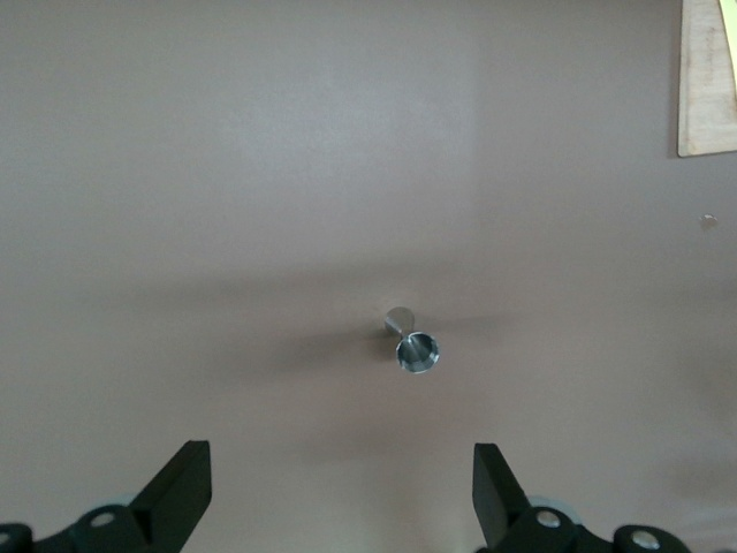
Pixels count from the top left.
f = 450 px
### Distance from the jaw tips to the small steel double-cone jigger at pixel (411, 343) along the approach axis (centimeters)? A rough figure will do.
34

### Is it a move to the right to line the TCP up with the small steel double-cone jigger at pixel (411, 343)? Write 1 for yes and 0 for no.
1

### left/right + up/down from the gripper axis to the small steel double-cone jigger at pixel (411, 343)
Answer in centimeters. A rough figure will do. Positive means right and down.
(5, 4)

